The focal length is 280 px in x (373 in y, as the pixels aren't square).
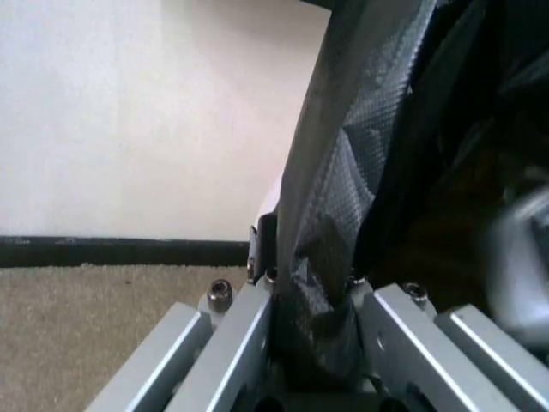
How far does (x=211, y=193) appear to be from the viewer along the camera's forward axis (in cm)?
48.3

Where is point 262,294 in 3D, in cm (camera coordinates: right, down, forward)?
(-0.3, 2.0, 8.8)

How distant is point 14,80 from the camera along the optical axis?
320 mm

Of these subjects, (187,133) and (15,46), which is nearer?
(15,46)

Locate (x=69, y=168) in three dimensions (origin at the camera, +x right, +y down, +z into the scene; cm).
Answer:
(-29.0, -4.3, 39.4)

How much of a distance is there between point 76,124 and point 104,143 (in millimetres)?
35

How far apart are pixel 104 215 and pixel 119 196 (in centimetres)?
4.0

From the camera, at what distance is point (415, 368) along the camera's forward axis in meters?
0.068

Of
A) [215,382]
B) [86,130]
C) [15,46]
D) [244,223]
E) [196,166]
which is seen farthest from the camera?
[244,223]

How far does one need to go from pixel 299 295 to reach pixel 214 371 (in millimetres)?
30

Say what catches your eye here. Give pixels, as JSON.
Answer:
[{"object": "garbage bag", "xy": [360, 172]}]

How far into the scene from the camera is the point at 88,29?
0.310 m

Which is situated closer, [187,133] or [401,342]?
[401,342]

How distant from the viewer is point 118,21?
31.2 centimetres

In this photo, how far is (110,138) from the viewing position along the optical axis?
384 mm

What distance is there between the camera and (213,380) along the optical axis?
0.061 meters

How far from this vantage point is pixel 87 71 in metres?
0.332

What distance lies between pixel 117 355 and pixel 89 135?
255mm
